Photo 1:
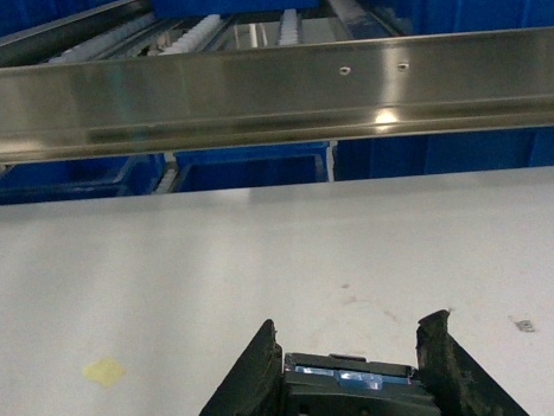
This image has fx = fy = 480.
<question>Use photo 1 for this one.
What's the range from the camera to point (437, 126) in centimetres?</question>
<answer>Approximately 49.0 cm.</answer>
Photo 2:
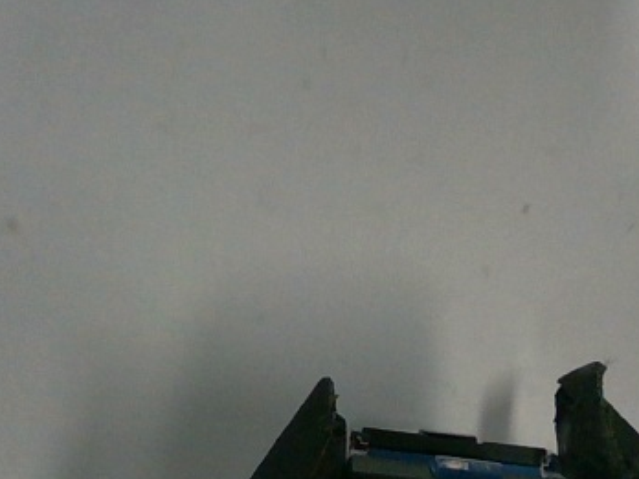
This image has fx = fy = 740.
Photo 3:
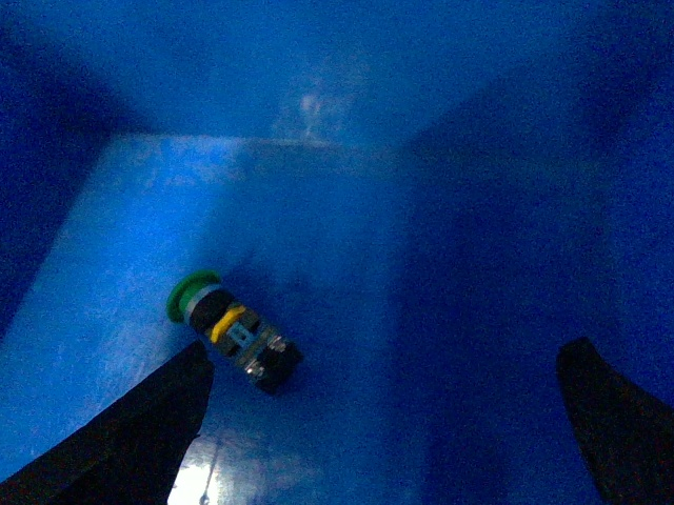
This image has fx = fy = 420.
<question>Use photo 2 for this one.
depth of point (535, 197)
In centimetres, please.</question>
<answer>Approximately 13.2 cm.</answer>
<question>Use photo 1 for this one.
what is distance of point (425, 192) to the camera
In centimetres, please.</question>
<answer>Approximately 54.6 cm.</answer>
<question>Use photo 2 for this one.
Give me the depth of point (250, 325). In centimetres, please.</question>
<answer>Approximately 13.1 cm.</answer>
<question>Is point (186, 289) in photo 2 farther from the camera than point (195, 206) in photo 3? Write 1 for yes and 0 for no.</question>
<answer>0</answer>
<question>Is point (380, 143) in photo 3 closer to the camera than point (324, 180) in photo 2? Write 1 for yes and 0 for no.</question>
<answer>0</answer>
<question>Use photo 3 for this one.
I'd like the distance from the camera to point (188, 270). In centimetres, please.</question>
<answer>Approximately 28.5 cm.</answer>
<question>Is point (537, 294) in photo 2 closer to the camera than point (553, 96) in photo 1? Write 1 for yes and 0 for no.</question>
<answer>1</answer>
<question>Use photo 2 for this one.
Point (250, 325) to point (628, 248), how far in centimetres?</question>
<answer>Approximately 6.9 cm.</answer>
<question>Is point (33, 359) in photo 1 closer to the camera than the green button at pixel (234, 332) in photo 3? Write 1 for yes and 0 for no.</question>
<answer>0</answer>
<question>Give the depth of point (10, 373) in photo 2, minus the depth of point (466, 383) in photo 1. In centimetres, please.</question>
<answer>5.9 cm.</answer>
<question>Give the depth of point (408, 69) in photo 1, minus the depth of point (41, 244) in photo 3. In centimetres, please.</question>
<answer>14.6 cm.</answer>
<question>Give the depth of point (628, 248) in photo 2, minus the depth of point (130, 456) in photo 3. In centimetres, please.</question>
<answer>5.9 cm.</answer>
